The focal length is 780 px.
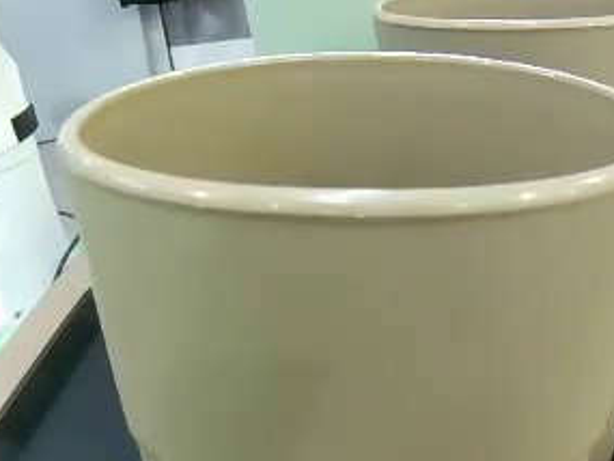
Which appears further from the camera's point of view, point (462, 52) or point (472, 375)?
point (462, 52)

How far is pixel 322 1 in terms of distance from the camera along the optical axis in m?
0.288

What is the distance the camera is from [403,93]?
129mm

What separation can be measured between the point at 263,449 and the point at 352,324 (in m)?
0.019

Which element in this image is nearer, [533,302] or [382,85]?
[533,302]

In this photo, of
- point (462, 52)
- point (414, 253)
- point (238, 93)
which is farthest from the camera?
point (462, 52)

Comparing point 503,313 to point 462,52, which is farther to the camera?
point 462,52

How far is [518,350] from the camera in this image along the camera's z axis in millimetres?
74

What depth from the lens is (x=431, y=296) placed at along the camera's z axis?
0.228 ft

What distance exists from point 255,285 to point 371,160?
0.066m

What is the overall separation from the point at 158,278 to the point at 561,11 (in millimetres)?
202

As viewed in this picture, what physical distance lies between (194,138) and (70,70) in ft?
14.089

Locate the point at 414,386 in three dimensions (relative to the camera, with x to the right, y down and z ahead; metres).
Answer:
(0.010, 0.015, 0.074)

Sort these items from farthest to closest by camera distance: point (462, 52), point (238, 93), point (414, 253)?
point (462, 52)
point (238, 93)
point (414, 253)

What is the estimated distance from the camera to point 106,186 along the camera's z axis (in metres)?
0.076

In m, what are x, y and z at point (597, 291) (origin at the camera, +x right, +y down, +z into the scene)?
(0.030, 0.006, 0.076)

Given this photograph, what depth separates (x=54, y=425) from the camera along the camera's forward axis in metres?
0.318

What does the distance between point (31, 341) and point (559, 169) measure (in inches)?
13.23

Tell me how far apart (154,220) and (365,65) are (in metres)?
0.067

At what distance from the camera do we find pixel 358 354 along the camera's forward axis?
0.072 metres

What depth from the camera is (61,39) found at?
4.057 meters

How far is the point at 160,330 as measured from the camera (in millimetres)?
79

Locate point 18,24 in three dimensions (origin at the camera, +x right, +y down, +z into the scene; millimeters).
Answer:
(-1586, -1161, 4023)
